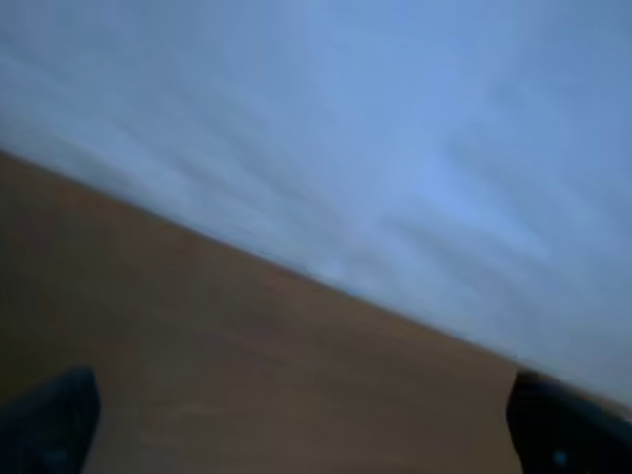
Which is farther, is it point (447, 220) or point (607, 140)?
point (447, 220)

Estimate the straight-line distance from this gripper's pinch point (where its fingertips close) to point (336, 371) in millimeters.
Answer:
524

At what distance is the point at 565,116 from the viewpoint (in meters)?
0.499

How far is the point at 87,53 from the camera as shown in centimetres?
48.4

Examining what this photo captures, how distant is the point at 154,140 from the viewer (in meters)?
0.562

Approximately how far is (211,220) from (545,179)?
46.6 cm

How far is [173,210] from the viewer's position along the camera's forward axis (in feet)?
2.043

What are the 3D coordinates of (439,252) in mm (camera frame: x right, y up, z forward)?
(190, -24, 671)

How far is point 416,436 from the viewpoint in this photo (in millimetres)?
595

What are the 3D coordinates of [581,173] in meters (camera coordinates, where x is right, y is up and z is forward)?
(0.336, 0.081, 0.552)

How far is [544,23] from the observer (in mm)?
430

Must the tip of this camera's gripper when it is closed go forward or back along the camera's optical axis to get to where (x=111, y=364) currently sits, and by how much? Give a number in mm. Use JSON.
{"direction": "forward", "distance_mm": 354}

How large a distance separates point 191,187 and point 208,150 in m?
0.074

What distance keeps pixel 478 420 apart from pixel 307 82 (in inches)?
22.31

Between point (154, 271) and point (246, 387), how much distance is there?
191 mm

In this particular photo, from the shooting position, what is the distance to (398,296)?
29.50 inches

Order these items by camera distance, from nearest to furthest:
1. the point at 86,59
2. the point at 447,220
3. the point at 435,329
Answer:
the point at 86,59 < the point at 447,220 < the point at 435,329

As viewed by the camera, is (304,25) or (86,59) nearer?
(304,25)

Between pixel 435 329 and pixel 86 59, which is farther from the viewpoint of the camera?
pixel 435 329

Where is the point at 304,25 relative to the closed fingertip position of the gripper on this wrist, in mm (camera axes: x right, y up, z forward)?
(-8, 258, 351)

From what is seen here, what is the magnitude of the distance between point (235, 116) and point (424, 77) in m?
0.229

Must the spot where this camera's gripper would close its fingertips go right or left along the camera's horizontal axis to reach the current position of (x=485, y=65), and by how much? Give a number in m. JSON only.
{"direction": "right", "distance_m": 0.185}

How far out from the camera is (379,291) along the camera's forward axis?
29.07 inches

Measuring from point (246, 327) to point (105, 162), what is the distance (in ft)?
1.001

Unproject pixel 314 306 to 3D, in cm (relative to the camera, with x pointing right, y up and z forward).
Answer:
(-0.4, -10.6, 65.2)

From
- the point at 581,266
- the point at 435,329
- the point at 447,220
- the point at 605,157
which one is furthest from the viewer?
the point at 435,329

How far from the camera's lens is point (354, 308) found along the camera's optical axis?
0.693 m
